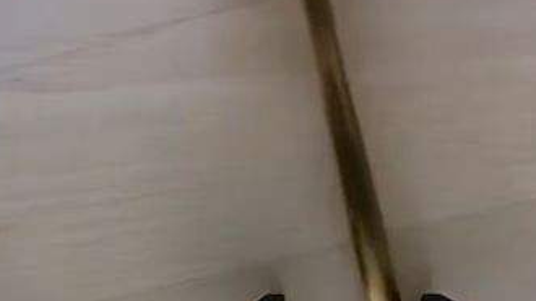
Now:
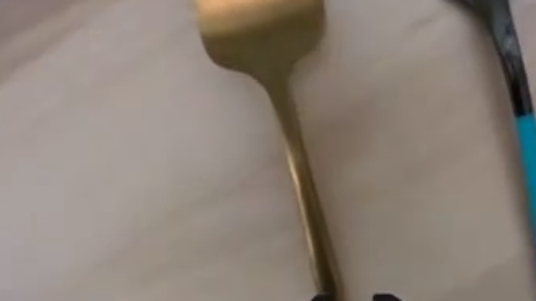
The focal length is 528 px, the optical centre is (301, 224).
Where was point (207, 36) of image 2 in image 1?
out of view
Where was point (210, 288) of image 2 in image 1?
[253, 109]
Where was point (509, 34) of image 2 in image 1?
out of view
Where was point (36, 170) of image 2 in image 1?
out of view
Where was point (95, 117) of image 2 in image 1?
out of view
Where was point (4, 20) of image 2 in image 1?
out of view
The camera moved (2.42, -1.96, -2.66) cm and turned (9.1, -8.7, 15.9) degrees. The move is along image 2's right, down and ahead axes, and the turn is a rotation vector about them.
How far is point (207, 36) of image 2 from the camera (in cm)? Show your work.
Match in image 1: out of view, so can't triangulate
Estimated depth ≈ 10.2 cm
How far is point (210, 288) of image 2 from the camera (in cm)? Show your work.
Match in image 1: (253, 109)
Lens distortion: small
Without the rotation = (253, 109) rotated by (-9.1, 8.7, -15.9) degrees = (315, 200)
Parallax in x = 315 − 210 = 105 px
Pixels from centre = 315 − 301 = 14 px
Depth = (focal length × move right − pixels from centre × move ahead) ÷ parallax = (528 × 2.42 − 14 × (-2.66)) ÷ 105 = (1277.76 − (-37.24)) ÷ 105 = 1315 ÷ 105 = 12.5 cm
